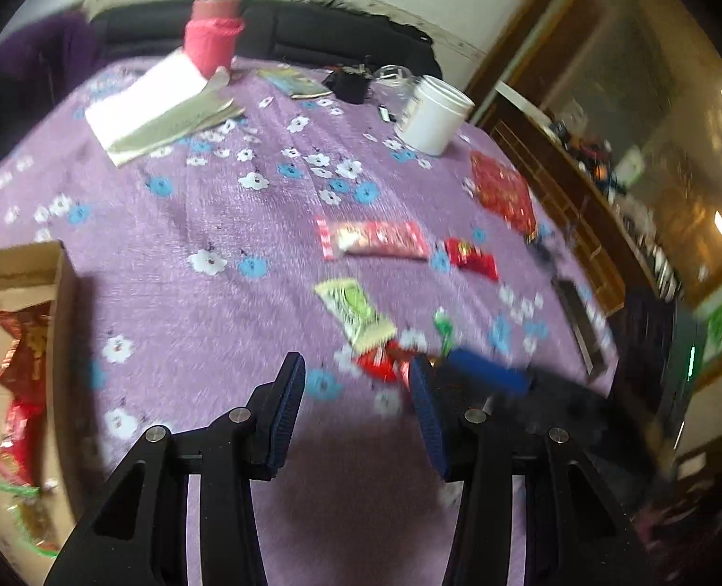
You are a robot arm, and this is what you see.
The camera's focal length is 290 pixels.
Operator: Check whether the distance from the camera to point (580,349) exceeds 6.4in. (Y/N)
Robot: Y
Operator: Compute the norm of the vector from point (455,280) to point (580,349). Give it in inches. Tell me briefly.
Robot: Around 9.3in, point to point.
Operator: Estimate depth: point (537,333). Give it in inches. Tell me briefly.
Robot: About 11.3in.
